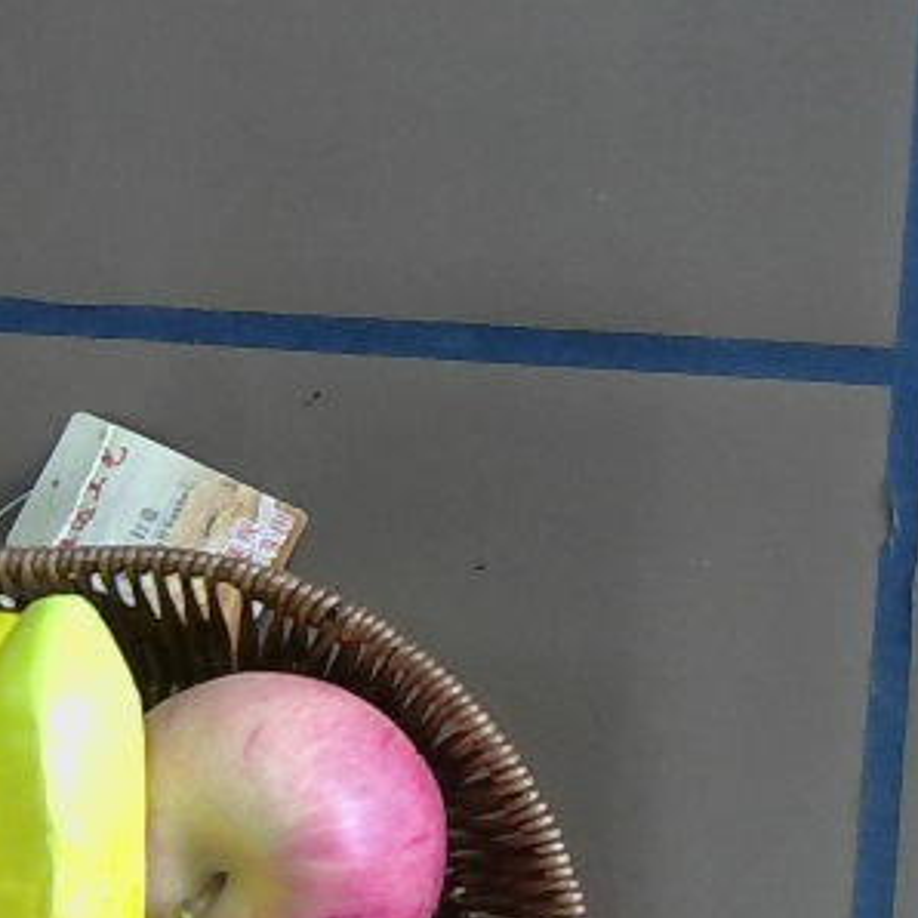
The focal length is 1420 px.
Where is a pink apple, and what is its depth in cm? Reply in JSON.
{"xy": [297, 805], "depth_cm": 30.1}
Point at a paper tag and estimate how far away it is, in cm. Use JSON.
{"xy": [112, 488], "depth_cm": 38.4}
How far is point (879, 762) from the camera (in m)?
0.371
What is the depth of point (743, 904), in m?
0.374
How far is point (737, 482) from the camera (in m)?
0.375
